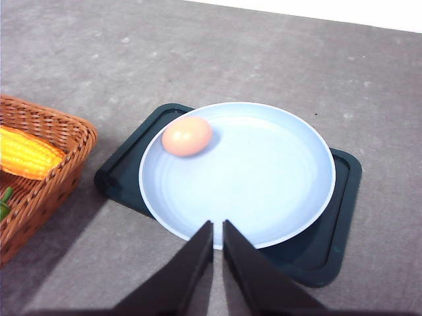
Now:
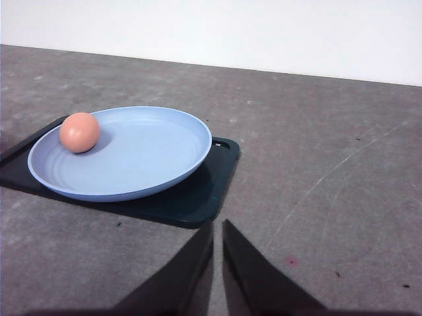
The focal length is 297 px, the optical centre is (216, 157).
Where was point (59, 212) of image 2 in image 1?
[172, 243]
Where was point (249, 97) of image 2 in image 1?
[366, 76]
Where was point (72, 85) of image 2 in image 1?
[161, 52]
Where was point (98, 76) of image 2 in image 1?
[186, 38]
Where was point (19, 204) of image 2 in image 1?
[134, 228]
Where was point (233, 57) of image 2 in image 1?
[344, 9]
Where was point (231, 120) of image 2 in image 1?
[345, 116]
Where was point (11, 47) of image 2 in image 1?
out of view
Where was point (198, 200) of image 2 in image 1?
[317, 248]
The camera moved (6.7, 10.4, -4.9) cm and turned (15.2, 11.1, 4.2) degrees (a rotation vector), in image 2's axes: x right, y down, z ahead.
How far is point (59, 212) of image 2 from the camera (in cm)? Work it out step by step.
Same point in image 1: (172, 243)
Lens distortion: small
With the camera's turn undone = (172, 243) rotated by (-15.2, -11.1, -4.2) degrees = (111, 352)
Disparity in y = 352 - 212 = 140 px
Pixels from centre = 352 - 157 = 195 px
Depth = (focal length · move down - pixels from centre · move ahead) / disparity = (297 · 10.4 - 195 · (-4.9)) / 140 = (3088.8 - (-955.5)) / 140 = 4044.3 / 140 = 28.9 cm
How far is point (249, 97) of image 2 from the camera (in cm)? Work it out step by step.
Same point in image 1: (366, 76)
Lens distortion: small
With the camera's turn undone = (366, 76) rotated by (-15.2, -11.1, -4.2) degrees = (292, 152)
Disparity in y = 152 - 97 = 55 px
Pixels from centre = 152 - 157 = -5 px
Depth = (focal length · move down - pixels from centre · move ahead) / disparity = (297 · 10.4 - (-5) · (-4.9)) / 55 = (3088.8 - 24.5) / 55 = 3064.3 / 55 = 55.7 cm
